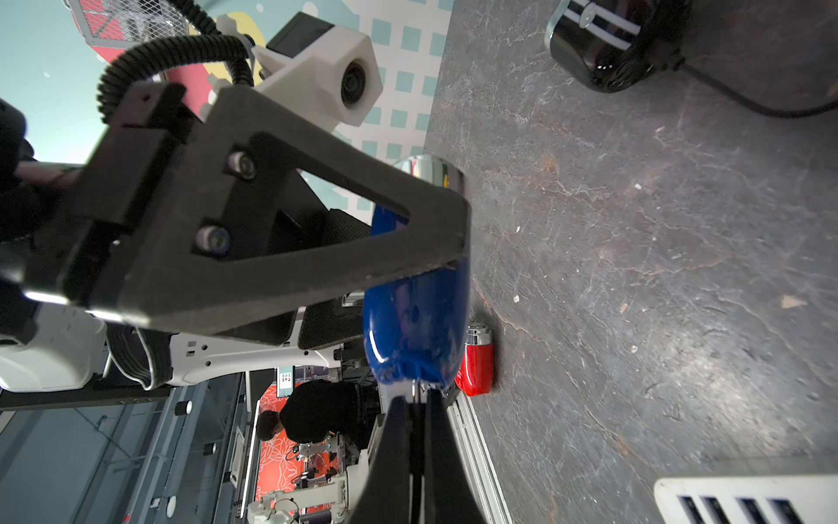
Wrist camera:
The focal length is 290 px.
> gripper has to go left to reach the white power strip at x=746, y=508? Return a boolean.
False
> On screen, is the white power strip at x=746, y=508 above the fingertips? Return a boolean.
False
